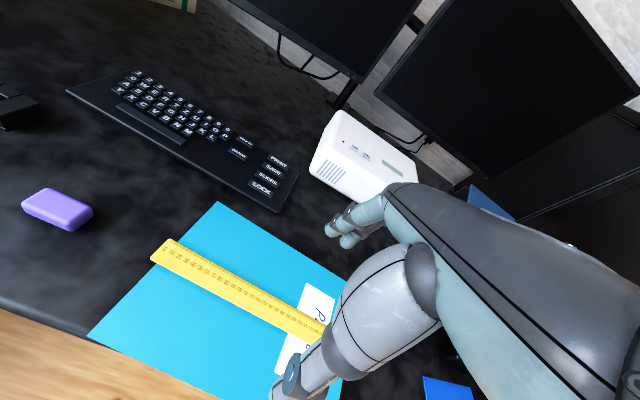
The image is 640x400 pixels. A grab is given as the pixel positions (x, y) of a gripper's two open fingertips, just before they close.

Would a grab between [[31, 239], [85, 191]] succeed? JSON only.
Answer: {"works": true}

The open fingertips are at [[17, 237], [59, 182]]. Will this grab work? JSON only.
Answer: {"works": true}

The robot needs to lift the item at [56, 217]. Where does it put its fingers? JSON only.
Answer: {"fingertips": [[36, 230], [83, 197]]}

